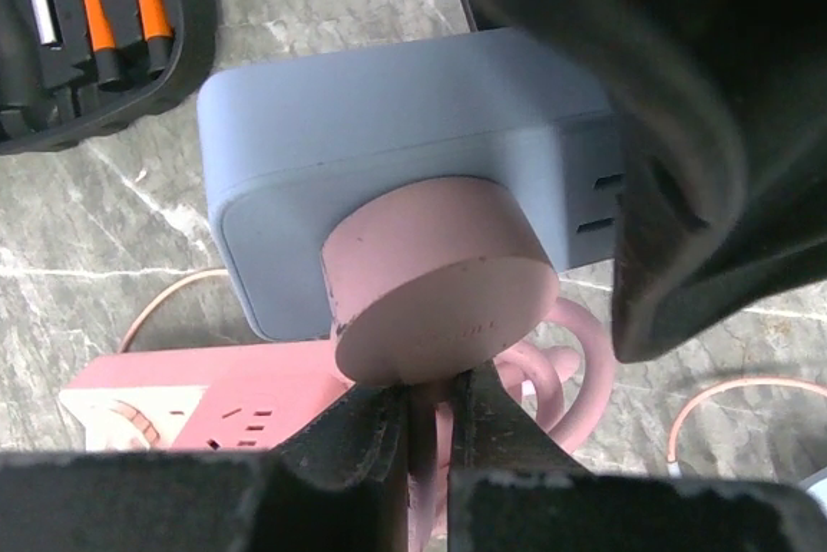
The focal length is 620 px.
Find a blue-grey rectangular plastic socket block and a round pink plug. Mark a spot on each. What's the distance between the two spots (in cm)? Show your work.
Blue-grey rectangular plastic socket block: pixel (394, 115), depth ≈ 8.8 cm
Round pink plug: pixel (437, 287), depth ≈ 8.4 cm
Offset in the image plane ≈ 2.5 cm
Depth offset = 8.8 − 8.4 = 0.4 cm
Total distance = √(offset in the image plane² + depth offset²) = √(2.5² + 0.4²) = 2.5 cm
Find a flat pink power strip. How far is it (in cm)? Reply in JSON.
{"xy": [222, 409], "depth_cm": 23.0}
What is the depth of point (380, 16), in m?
0.273
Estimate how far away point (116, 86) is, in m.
0.288
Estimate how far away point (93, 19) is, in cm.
28.1
